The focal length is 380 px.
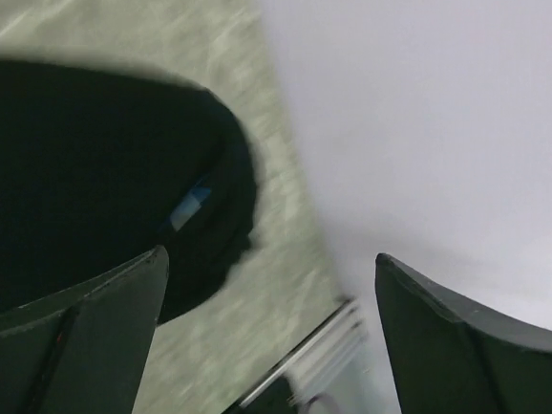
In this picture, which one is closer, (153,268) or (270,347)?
(153,268)

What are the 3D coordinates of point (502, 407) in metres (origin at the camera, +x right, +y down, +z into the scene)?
(0.038, 0.034, 0.060)

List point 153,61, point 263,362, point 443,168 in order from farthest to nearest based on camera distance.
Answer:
point 263,362 → point 443,168 → point 153,61

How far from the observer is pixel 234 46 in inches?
20.81

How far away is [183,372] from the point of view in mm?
436

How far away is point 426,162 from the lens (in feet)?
1.591

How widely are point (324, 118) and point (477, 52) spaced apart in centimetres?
22.1

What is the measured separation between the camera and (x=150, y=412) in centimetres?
40.5

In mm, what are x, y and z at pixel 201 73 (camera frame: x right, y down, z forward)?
(-95, -172, 487)

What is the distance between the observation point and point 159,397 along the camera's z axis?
413 millimetres

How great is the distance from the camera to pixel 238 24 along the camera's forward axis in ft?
1.759

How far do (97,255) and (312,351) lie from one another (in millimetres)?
368

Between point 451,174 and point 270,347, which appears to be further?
point 270,347

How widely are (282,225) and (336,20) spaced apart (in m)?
0.295

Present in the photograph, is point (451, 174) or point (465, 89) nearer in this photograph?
point (465, 89)

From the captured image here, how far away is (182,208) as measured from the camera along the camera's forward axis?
1.388ft

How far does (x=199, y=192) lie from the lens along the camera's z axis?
1.453 ft

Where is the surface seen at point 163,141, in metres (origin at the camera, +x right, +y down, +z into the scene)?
(-0.123, -0.072, 0.415)

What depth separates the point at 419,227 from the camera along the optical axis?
1.706 ft

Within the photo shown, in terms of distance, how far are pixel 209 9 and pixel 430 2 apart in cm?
27.8

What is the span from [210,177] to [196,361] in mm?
224

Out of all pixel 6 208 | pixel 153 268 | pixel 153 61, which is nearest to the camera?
pixel 153 268

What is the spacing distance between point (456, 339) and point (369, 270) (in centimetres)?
54.6
